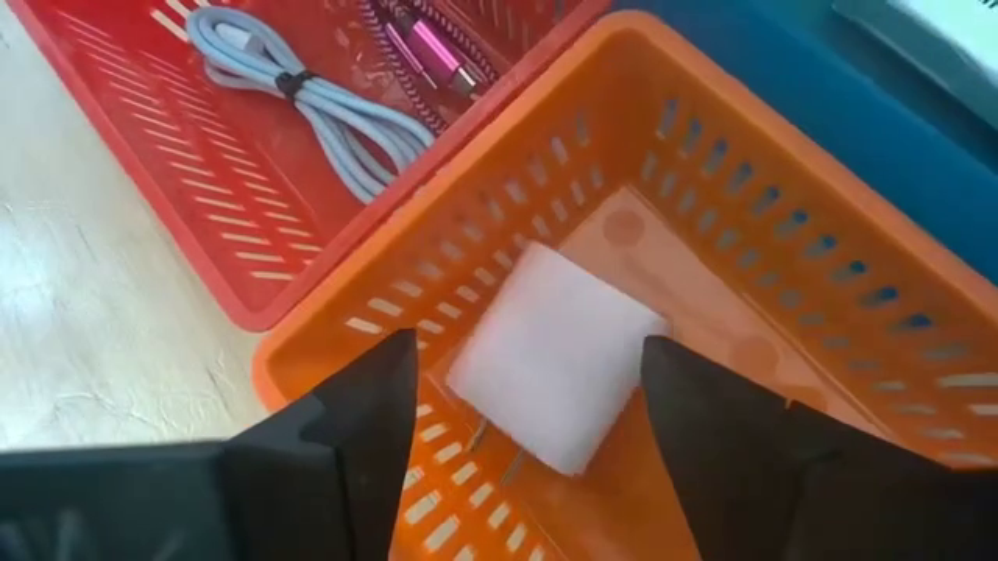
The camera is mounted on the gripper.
**Question:** Need the vertical delta between the gripper's pointing axis and the white charger block at (546, 371) in tool coordinates.
**Answer:** 0.8 cm down

**Question:** How far forward along the gripper's pointing direction does the white charger block at (546, 371) sit relative to the gripper's fingertips?
**Answer:** 1.1 cm

